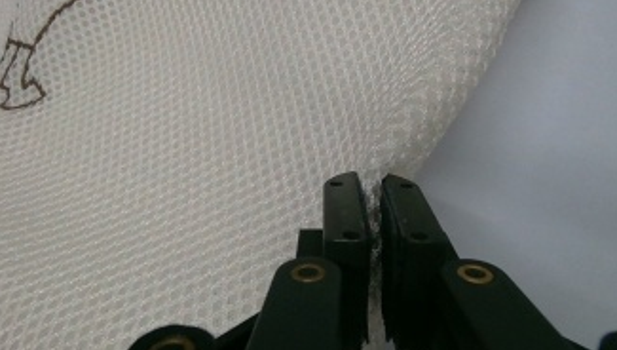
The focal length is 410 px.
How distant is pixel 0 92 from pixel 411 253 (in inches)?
7.77

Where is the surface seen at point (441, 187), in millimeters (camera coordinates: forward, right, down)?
(128, 42, 4)

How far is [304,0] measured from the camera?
0.164 m

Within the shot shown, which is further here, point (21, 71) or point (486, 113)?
point (21, 71)

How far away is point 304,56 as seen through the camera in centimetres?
15.4

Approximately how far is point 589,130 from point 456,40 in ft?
0.172

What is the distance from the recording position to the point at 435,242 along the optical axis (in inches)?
2.81

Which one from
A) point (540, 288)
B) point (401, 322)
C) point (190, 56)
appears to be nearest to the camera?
point (401, 322)

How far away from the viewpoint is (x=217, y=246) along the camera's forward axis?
117 millimetres

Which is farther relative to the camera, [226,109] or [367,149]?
[226,109]

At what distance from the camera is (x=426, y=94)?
4.48 inches

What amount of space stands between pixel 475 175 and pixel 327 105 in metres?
0.053

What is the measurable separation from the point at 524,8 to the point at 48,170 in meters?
0.188

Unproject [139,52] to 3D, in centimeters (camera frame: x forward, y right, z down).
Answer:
(17.9, -7.0, -5.1)

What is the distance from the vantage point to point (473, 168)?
0.129 meters

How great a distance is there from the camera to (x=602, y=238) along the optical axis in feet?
0.366

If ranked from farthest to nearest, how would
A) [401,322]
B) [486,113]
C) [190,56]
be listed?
[190,56], [486,113], [401,322]

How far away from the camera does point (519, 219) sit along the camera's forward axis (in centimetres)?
11.9

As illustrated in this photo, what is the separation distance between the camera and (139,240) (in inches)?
4.94

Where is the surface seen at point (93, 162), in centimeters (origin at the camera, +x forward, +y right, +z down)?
(15.4, -7.8, -0.4)

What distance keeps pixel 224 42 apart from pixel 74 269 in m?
0.100

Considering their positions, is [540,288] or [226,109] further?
[226,109]

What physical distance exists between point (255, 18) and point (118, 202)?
88 millimetres
